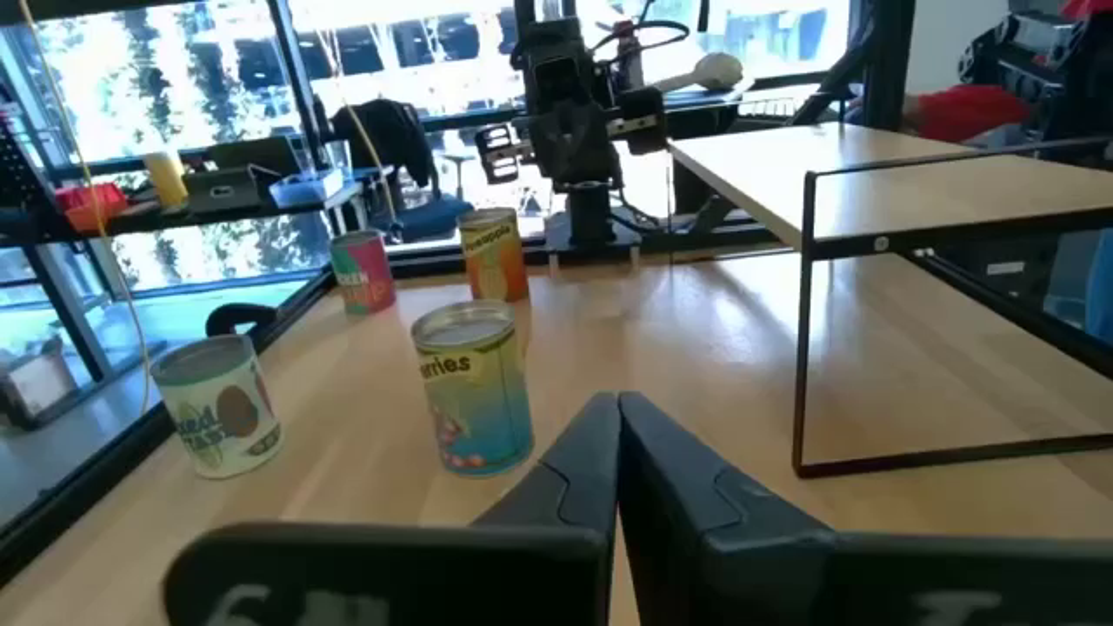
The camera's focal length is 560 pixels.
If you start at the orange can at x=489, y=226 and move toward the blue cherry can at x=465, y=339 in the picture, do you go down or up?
down
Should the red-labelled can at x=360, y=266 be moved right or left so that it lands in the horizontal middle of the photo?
right
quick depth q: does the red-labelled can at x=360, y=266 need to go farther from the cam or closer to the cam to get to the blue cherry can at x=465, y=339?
closer
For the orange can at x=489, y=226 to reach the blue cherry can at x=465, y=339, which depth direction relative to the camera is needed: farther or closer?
closer
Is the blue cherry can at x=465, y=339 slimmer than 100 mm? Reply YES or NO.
YES
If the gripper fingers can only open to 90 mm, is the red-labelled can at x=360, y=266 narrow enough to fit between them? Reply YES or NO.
YES
